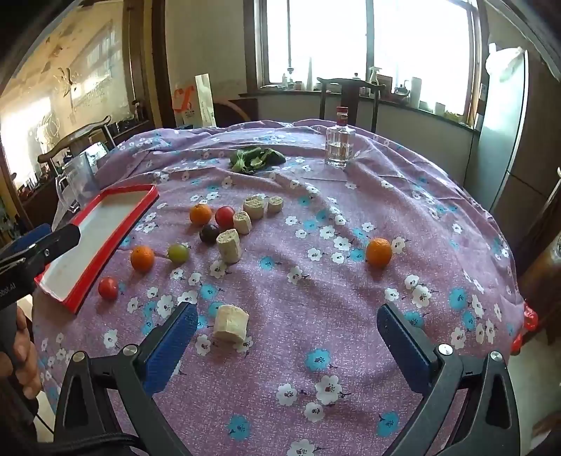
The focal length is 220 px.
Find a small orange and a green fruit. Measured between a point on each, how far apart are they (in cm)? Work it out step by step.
Small orange: pixel (378, 250), depth: about 24.2 cm
Green fruit: pixel (178, 252), depth: about 25.7 cm
Gap in the image plane: about 25.2 cm
Depth gap = 25.7 - 24.2 = 1.5 cm
Straight-line distance = sqrt(gap in the image plane^2 + depth gap^2) = sqrt(25.2^2 + 1.5^2) = 25.2 cm
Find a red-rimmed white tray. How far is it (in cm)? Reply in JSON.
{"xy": [108, 219], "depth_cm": 35.2}
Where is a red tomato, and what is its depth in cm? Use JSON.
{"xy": [108, 288], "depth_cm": 20.5}
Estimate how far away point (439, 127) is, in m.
1.116
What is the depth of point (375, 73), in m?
1.101
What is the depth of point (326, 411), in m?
0.139
